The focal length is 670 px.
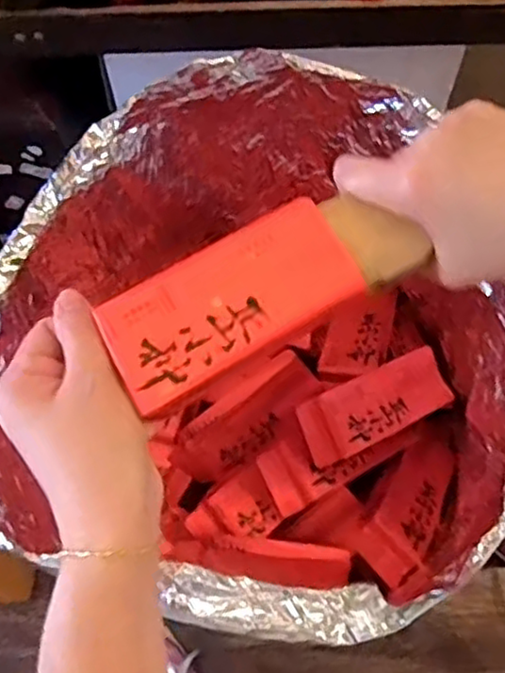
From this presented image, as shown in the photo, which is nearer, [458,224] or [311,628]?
[458,224]

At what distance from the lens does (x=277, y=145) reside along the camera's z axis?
0.54 m

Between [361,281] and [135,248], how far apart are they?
1.028 ft

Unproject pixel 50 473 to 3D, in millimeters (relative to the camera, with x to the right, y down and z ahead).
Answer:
(-89, 60, 303)

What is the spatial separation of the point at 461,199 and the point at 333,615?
0.22 meters

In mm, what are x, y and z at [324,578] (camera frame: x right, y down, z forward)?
(57, 189, 540)

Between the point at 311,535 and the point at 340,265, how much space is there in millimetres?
317

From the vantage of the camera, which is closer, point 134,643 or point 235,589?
point 134,643

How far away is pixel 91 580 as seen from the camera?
28.2 centimetres

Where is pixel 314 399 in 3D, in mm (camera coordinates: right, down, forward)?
(51, 51, 553)

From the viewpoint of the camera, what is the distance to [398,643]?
2.521 feet

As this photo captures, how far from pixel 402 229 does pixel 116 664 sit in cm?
22.7

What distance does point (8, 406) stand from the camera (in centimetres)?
30.8

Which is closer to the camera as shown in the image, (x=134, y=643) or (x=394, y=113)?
(x=134, y=643)

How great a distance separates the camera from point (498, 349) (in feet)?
1.49

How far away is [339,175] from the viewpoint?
0.33 meters

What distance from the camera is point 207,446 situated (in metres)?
0.57

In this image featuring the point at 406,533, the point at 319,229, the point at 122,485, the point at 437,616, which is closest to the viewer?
the point at 122,485

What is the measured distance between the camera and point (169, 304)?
1.025ft

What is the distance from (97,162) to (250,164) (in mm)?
152

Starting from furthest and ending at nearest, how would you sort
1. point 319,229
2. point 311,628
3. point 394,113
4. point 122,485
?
point 394,113
point 311,628
point 319,229
point 122,485

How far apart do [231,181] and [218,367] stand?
0.31m

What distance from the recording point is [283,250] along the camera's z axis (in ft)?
1.04
